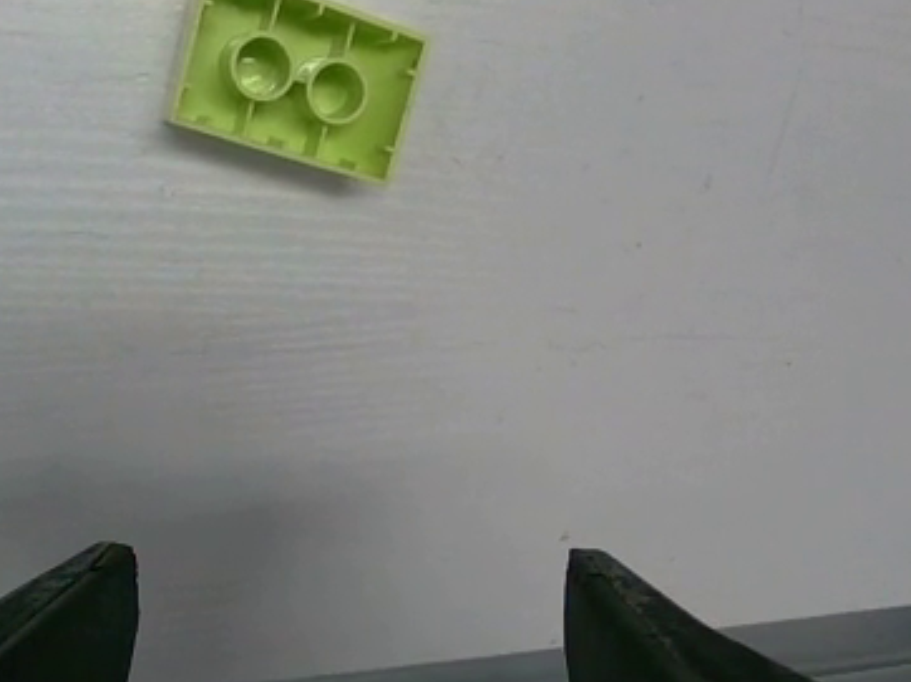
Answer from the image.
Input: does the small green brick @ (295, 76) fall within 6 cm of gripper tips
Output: No
